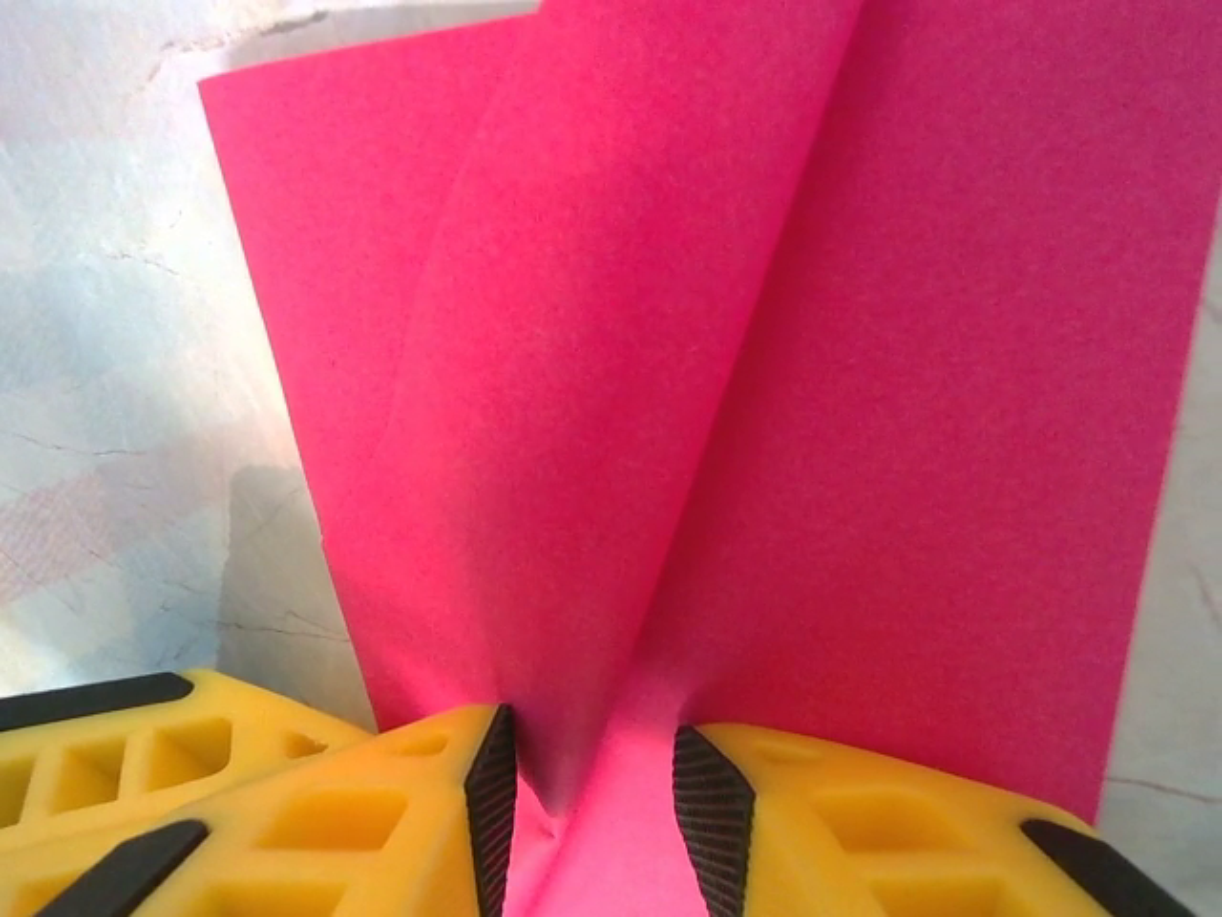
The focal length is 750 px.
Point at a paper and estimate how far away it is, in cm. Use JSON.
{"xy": [732, 348], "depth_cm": 6.3}
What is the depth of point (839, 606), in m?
0.069
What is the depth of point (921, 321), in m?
0.056
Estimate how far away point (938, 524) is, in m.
0.062
